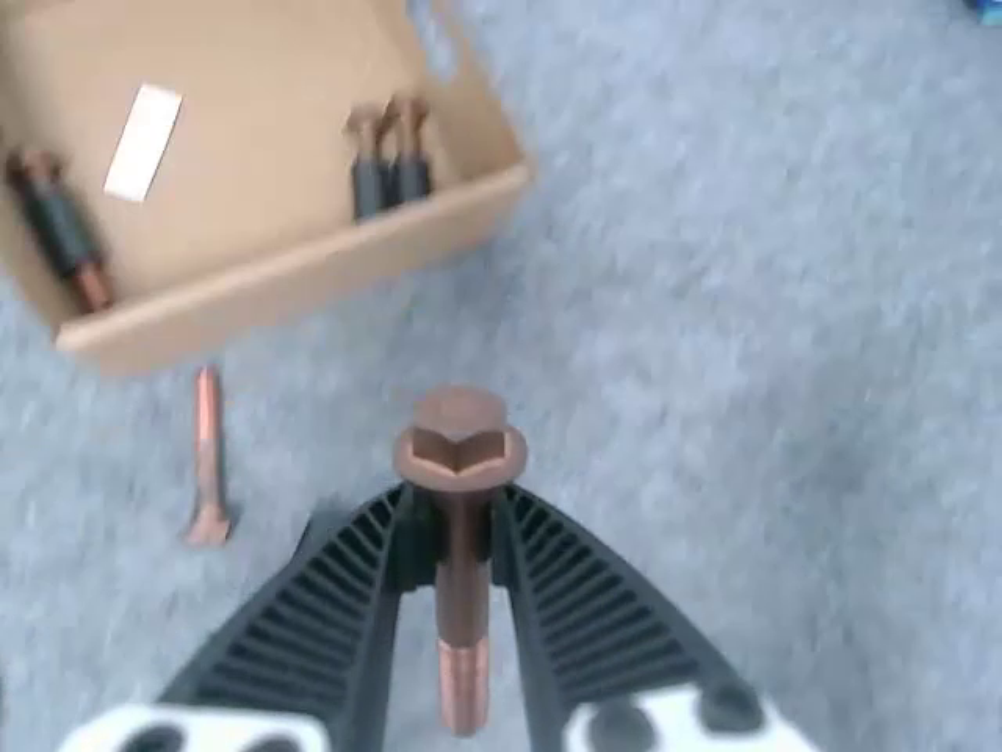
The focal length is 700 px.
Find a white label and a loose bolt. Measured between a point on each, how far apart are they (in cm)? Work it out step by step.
White label: at (143, 122), depth ≈ 32.1 cm
Loose bolt: at (207, 455), depth ≈ 29.9 cm
Difference in the image plane ≈ 15.2 cm
Depth difference = 32.1 - 29.9 = 2.2 cm
Straight-line distance = √(difference in the image plane² + depth difference²) = √(15.2² + 2.2²) = 15.4 cm
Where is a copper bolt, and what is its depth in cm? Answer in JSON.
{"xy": [457, 458], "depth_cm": 11.9}
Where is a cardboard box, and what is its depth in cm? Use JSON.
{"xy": [296, 270], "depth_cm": 26.3}
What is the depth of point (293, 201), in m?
0.331
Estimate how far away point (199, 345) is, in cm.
29.8
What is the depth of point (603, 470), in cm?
34.2
